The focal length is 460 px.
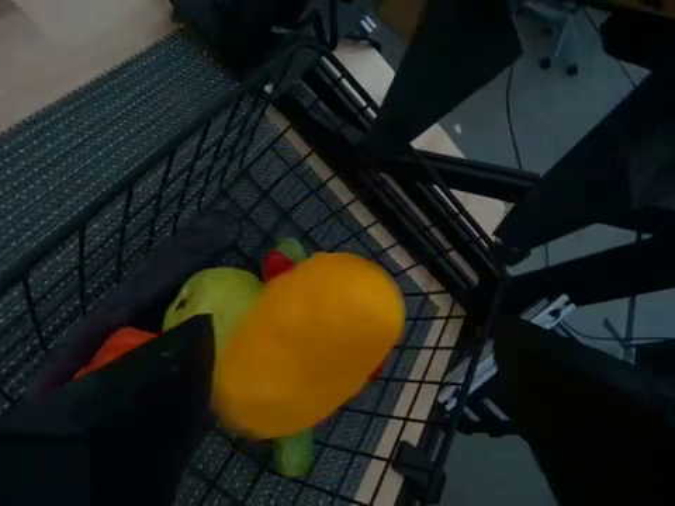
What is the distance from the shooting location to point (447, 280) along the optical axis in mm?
488

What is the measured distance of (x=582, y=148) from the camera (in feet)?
0.384

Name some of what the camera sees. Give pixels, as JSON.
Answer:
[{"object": "yellow-orange pepper", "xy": [308, 342]}]

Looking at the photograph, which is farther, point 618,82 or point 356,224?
point 618,82

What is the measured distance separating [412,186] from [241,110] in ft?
0.613

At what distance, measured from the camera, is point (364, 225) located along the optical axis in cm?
44.7

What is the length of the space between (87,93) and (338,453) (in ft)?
1.081

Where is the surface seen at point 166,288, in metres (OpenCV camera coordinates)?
(-0.110, 0.023, 0.288)

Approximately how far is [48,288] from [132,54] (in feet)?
0.645

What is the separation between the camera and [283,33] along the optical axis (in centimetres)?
39.6

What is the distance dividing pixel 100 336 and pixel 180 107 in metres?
0.196

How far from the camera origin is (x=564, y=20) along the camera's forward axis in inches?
126.62

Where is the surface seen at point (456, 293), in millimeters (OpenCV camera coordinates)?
(127, 43, 494)

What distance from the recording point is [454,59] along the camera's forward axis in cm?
16.4

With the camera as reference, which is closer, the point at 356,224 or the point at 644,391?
the point at 644,391

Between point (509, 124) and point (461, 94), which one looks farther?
point (509, 124)

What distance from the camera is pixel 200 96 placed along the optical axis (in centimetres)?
37.6

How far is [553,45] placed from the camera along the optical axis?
3.149m
